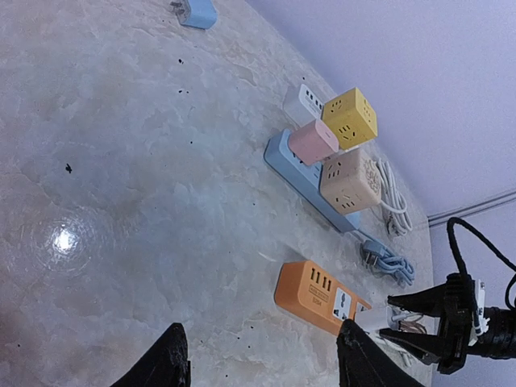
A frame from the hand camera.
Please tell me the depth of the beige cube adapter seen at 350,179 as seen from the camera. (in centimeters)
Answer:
30.5 cm
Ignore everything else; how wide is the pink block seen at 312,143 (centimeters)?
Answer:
5.0 cm
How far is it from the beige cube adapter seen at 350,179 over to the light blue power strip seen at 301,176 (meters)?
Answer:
0.056 m
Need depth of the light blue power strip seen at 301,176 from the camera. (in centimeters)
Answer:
32.8 cm
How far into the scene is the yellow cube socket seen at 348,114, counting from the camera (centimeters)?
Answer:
35.8 cm
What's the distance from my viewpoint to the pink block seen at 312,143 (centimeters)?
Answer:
30.5 cm
